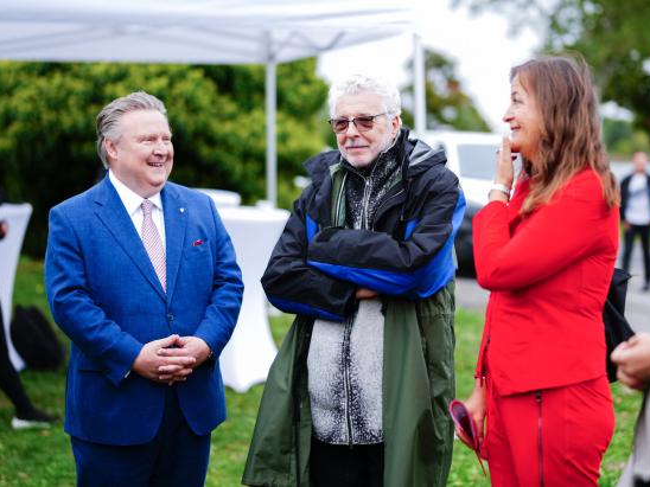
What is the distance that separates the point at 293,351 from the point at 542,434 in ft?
3.20

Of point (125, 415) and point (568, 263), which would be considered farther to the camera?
point (125, 415)

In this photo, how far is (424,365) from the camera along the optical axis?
2.97 m

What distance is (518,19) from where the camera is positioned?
33.4 metres

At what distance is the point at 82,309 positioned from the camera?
2963 mm

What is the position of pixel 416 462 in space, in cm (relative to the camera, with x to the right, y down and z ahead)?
(32, 77, 293)

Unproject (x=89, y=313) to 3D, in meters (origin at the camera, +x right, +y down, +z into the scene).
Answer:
(-0.83, 0.25, 2.96)

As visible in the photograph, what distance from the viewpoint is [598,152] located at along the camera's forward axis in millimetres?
2562

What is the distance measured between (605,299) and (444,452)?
2.75 feet

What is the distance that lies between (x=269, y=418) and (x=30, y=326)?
4.73 m

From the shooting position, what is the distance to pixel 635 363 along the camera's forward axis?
2154mm

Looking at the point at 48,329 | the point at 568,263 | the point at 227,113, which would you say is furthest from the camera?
the point at 227,113

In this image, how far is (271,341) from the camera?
707 cm

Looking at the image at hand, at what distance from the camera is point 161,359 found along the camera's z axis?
300cm

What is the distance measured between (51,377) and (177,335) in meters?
4.51

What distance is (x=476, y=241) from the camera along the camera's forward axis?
8.73ft

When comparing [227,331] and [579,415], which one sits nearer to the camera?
[579,415]

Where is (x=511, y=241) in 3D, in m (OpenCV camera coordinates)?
(0.57, -0.01, 2.55)

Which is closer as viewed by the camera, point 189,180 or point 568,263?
point 568,263

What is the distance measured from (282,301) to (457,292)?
9514 millimetres

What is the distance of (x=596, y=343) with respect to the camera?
102 inches

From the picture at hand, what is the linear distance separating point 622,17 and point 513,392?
109 feet

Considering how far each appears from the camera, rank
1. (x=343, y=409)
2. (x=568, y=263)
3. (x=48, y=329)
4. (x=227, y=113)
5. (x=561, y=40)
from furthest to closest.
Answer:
(x=561, y=40)
(x=227, y=113)
(x=48, y=329)
(x=343, y=409)
(x=568, y=263)
